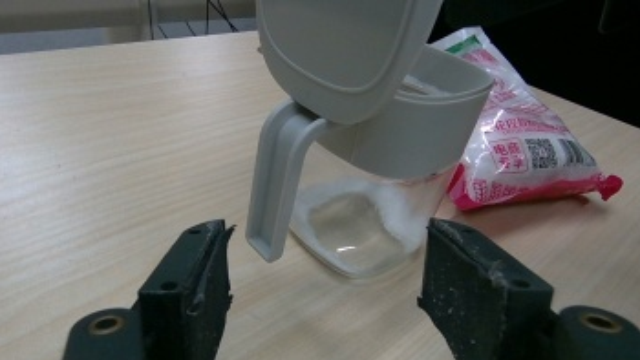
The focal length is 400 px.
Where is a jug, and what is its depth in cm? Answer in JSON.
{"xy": [388, 97], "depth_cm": 12.9}
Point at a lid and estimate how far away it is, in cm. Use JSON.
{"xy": [341, 44], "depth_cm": 13.3}
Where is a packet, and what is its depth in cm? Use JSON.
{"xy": [525, 161], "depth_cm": 25.9}
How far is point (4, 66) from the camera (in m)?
0.36
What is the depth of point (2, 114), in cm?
29.8
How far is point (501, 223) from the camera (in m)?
0.27
